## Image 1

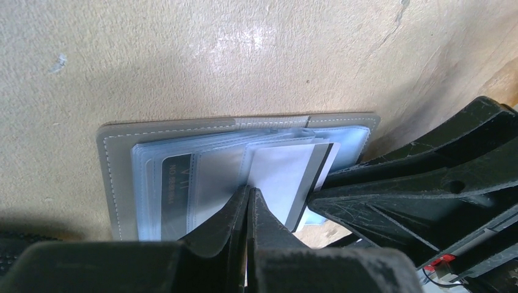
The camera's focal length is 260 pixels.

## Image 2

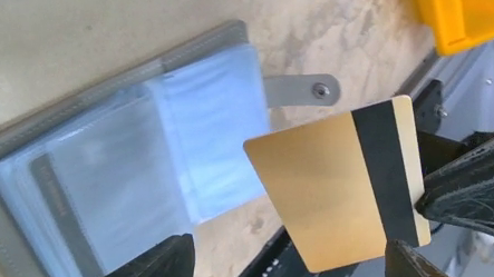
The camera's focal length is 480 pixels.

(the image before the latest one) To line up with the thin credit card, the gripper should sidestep left.
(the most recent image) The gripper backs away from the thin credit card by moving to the left.
